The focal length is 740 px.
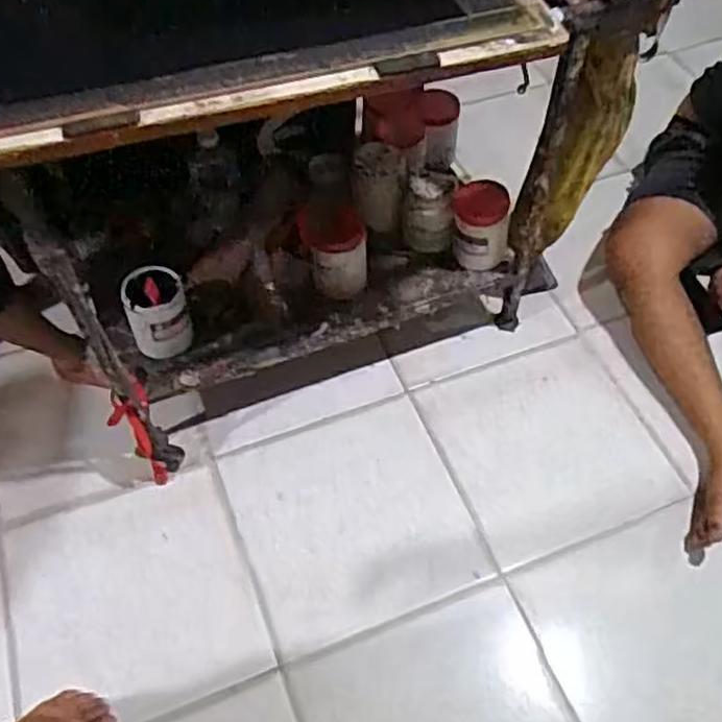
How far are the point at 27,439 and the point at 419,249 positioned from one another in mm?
929

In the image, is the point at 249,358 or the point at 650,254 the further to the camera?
the point at 650,254

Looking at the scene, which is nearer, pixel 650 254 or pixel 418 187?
pixel 418 187

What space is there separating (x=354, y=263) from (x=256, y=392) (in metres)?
0.34

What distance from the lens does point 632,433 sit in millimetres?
1464

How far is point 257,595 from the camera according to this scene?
1281mm

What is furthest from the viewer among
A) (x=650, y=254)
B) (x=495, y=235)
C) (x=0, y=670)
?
(x=650, y=254)

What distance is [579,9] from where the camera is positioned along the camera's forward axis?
3.381ft

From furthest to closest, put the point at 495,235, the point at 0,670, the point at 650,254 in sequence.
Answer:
the point at 650,254, the point at 495,235, the point at 0,670

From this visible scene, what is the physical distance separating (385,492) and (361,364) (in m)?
0.29

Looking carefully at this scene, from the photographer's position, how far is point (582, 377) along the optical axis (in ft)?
5.05

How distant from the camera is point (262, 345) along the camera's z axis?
54.26 inches

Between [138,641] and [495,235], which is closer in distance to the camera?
[138,641]

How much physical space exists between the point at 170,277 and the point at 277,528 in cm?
48.8

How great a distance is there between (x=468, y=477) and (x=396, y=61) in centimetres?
79.9

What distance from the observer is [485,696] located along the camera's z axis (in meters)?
1.20

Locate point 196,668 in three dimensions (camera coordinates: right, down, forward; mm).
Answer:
(-270, 504, 1226)

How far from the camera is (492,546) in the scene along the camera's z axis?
1333 millimetres

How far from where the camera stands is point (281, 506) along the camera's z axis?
136.0 cm

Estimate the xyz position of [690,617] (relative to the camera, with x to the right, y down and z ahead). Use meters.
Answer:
(0.551, 0.428, 1.250)

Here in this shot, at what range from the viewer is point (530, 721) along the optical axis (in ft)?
3.85

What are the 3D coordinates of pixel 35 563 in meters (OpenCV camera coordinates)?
(-0.578, 0.360, 1.321)

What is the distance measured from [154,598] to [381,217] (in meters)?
0.86
